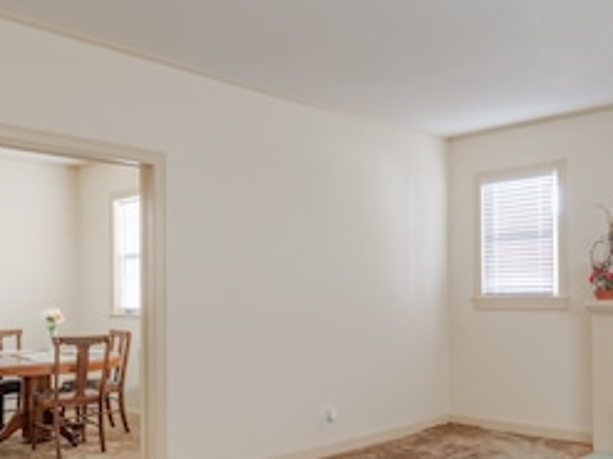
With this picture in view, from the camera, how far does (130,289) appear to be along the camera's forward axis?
753 cm

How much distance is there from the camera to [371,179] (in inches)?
234

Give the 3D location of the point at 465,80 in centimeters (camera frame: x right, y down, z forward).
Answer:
(111, -101, 494)

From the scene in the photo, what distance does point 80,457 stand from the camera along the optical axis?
17.8 feet

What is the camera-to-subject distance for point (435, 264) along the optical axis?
6483 mm

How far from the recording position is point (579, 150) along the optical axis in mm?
5750

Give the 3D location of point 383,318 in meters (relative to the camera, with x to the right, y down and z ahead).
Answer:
(0.67, 0.78, 5.90)

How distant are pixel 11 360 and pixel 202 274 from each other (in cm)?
220

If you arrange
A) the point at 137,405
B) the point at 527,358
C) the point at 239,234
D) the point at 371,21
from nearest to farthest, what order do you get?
the point at 371,21, the point at 239,234, the point at 527,358, the point at 137,405

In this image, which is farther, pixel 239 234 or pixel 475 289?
pixel 475 289

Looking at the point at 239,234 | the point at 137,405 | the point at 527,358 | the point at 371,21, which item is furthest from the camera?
the point at 137,405

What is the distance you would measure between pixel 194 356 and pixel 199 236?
2.54 ft

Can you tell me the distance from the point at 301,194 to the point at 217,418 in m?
1.77

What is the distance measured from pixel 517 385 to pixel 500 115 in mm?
2321

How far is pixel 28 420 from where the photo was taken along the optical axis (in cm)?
581

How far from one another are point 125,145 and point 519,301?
3.52 m

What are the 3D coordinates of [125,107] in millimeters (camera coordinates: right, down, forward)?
(-1063, -699, 4415)

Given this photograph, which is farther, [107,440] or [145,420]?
[107,440]

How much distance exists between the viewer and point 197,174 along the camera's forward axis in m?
4.72

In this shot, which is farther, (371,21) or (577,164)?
(577,164)

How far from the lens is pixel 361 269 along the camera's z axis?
18.9ft

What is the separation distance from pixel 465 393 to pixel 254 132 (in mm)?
3132

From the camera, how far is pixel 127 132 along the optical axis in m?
4.40
